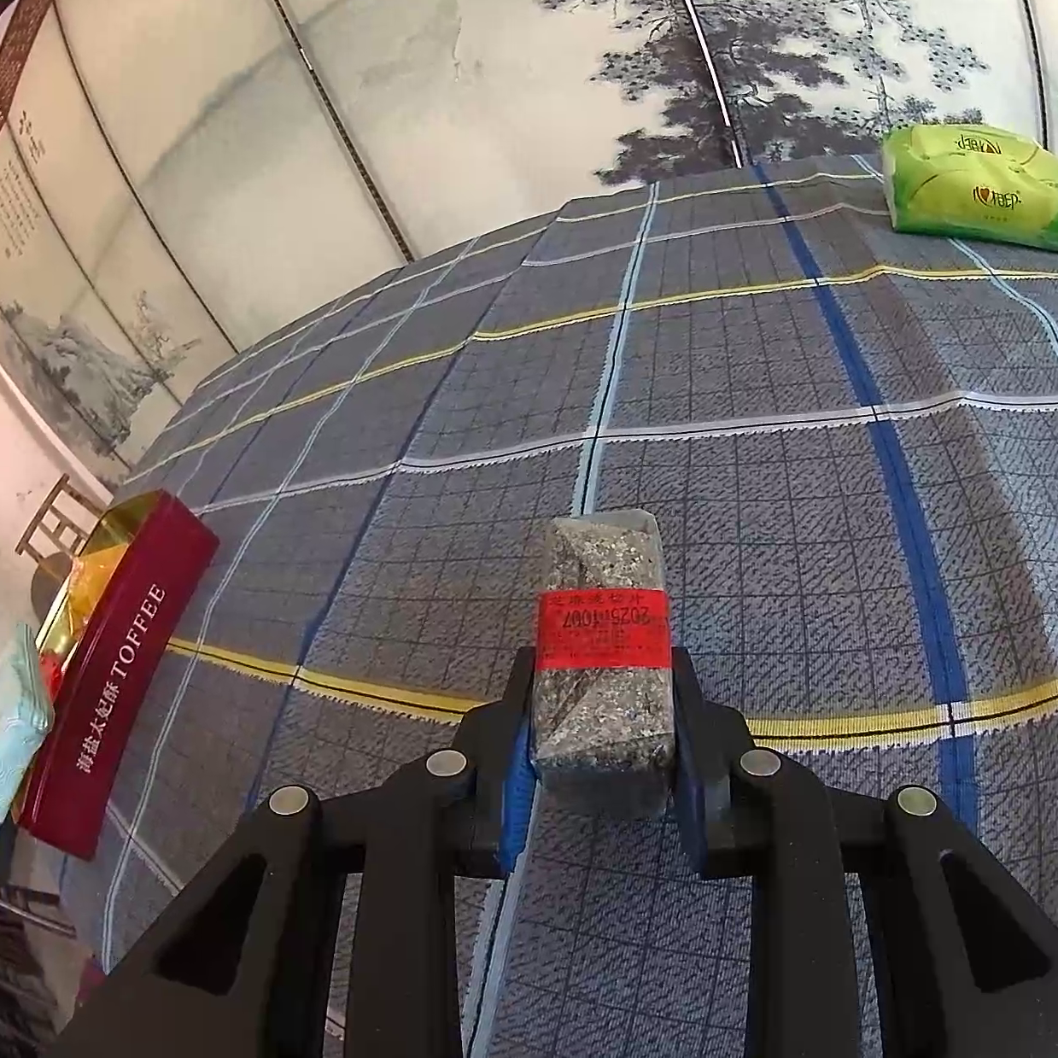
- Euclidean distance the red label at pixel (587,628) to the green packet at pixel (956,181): 31.7 cm
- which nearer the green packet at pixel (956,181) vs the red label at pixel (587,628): The red label
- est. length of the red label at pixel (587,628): 2.6 cm
